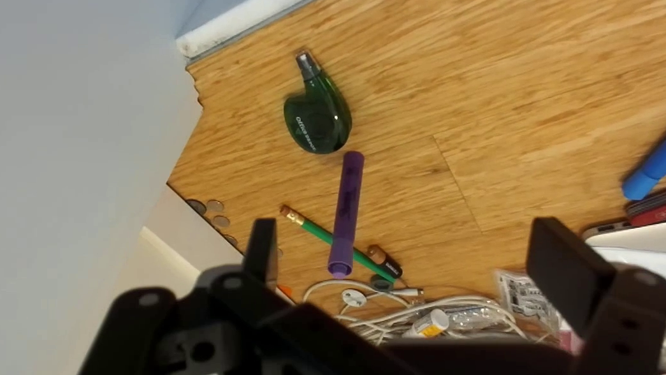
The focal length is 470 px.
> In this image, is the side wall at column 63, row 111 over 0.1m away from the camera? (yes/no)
Yes.
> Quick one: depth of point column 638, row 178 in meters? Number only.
0.375
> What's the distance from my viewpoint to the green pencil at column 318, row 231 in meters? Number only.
0.470
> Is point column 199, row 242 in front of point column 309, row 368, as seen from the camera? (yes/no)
No.
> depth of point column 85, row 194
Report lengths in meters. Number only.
0.264
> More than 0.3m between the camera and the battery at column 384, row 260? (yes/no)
Yes.
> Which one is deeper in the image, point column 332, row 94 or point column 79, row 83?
point column 332, row 94
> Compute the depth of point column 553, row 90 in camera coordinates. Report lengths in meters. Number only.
0.343
